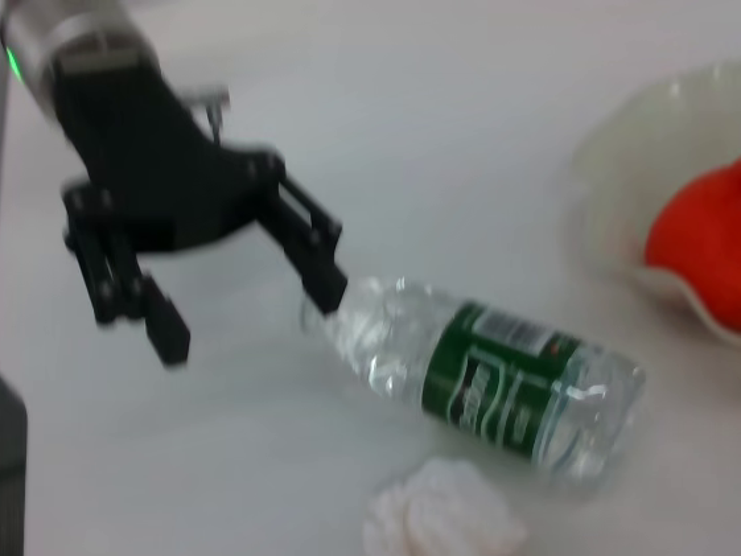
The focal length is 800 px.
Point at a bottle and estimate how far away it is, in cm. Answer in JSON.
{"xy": [539, 392], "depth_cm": 32.7}
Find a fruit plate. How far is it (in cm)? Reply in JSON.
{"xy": [675, 131], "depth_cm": 44.8}
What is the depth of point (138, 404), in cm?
41.5
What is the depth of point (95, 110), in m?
0.341
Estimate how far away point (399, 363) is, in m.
0.364
